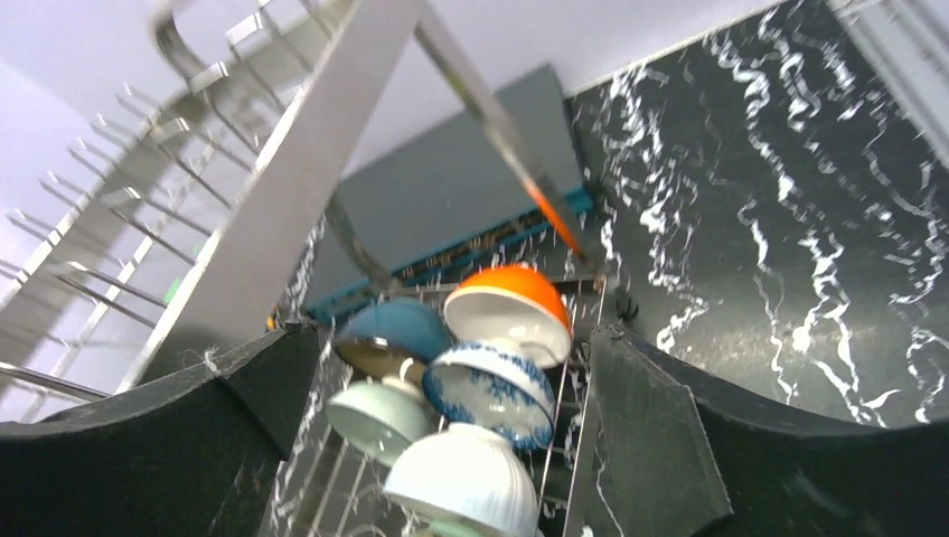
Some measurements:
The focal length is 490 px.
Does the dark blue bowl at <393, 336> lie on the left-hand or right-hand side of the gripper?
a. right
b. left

b

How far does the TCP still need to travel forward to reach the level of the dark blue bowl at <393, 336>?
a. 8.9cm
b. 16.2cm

b

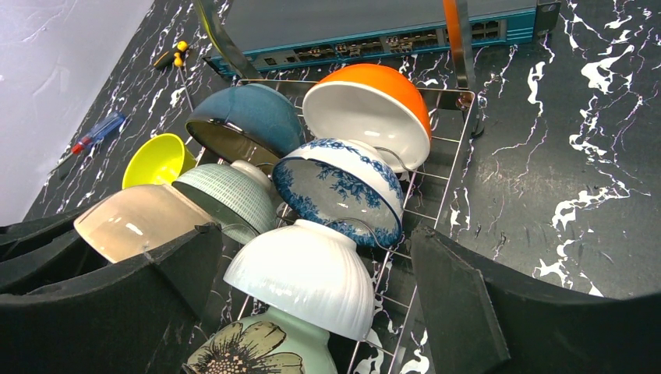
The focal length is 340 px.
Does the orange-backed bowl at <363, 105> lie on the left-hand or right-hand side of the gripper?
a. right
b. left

a

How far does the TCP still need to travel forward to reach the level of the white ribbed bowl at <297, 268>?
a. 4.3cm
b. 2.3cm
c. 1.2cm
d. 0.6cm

b

